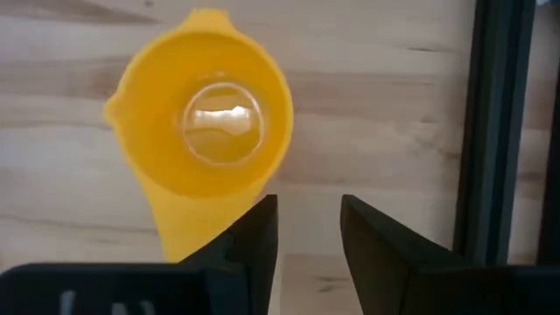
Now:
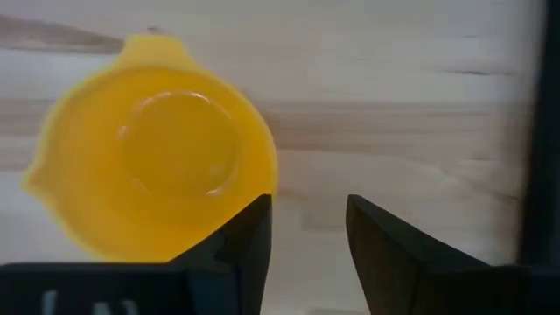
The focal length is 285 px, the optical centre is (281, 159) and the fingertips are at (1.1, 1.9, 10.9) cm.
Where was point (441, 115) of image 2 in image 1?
[396, 84]
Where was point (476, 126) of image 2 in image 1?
[425, 94]
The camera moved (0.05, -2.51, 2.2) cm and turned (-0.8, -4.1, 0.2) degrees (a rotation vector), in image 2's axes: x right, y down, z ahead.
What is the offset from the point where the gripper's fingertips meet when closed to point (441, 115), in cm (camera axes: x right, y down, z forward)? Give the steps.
Same point in image 1: (396, 84)
Lens distortion: small
Without the rotation = (396, 84) rotated by (0.8, 4.1, -0.2) degrees = (421, 77)
Disparity in y = 77 − 115 = -38 px
Pixels from centre = 77 − 159 = -82 px
Depth = (focal length × move down − pixels from centre × move ahead) ÷ disparity = (285 × (-2.51) − (-82) × 2.2) ÷ (-38) = (-715.35 − (-180.4)) ÷ (-38) = -534.95 ÷ (-38) = 14.1 cm
Right of the camera = (x − centre x) × depth ÷ focal length = (441 − 281) × 14.1 ÷ 285 = 7.9 cm
Down from the camera = (y − centre y) × depth ÷ focal length = (115 − 159) × 14.1 ÷ 285 = -2.2 cm
From the fingertips = (right, down, depth) − fingertips = (7.9, -2.2, 14.1) − (1.1, 1.9, 10.9) = (6.8, -4.1, 3.2) cm
Would the fingertips close on that exact spot? no
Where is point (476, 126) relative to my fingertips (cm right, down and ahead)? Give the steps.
Same point in image 1: (425, 94)
Lens distortion: small
Without the rotation = (425, 94) rotated by (0.8, 4.1, -0.2) degrees = (452, 87)
Disparity in y = 87 − 126 = -39 px
Pixels from centre = 87 − 159 = -72 px
Depth = (focal length × move down − pixels from centre × move ahead) ÷ disparity = (285 × (-2.51) − (-72) × 2.2) ÷ (-39) = (-715.35 − (-158.4)) ÷ (-39) = -556.95 ÷ (-39) = 14.3 cm
Right of the camera = (x − centre x) × depth ÷ focal length = (476 − 281) × 14.3 ÷ 285 = 9.8 cm
Down from the camera = (y − centre y) × depth ÷ focal length = (126 − 159) × 14.3 ÷ 285 = -1.7 cm
From the fingertips = (right, down, depth) − fingertips = (9.8, -1.7, 14.3) − (1.1, 1.9, 10.9) = (8.7, -3.6, 3.4) cm
Would the fingertips close on that exact spot? no
